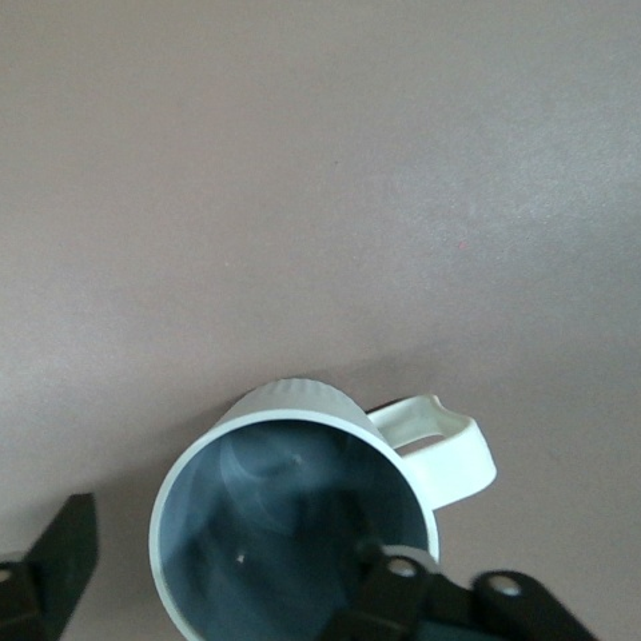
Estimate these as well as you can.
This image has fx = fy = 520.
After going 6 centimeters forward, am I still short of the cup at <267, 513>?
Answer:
No.
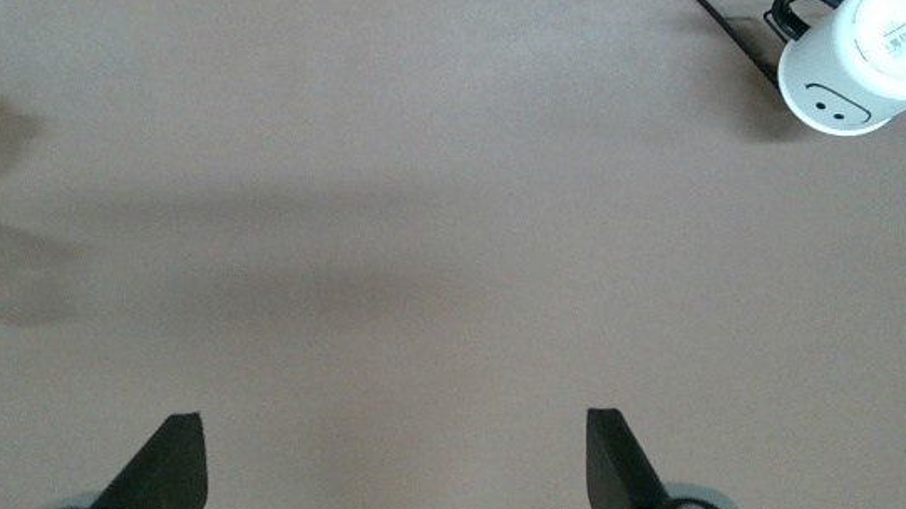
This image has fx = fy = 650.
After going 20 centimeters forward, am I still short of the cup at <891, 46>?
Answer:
Yes.
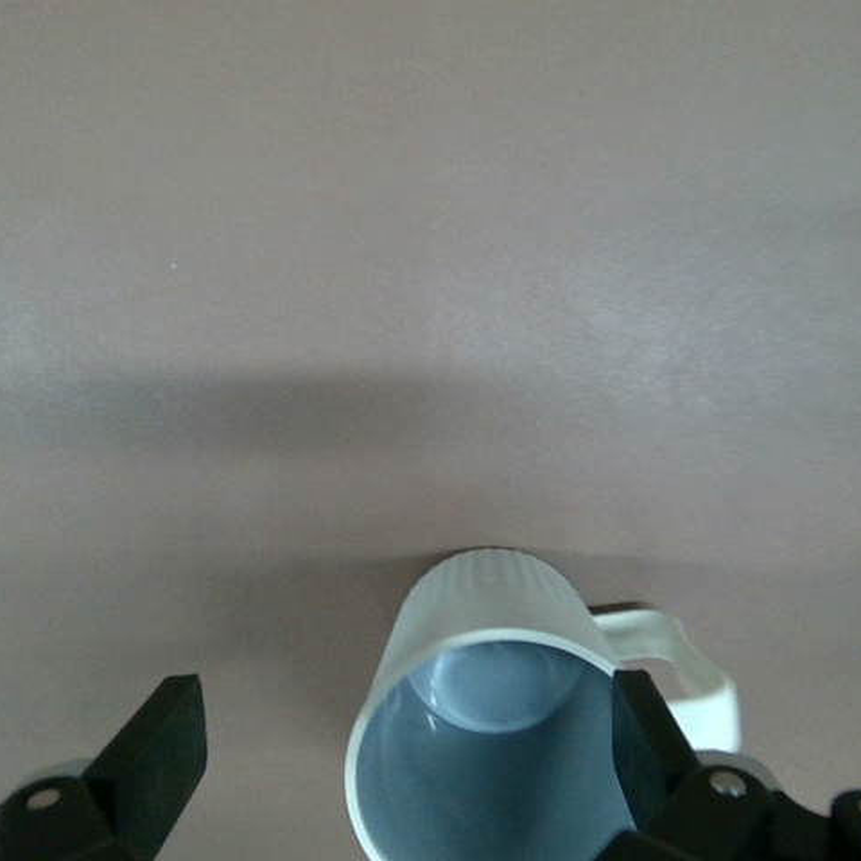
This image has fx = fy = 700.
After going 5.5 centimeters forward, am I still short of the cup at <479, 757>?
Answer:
Yes.
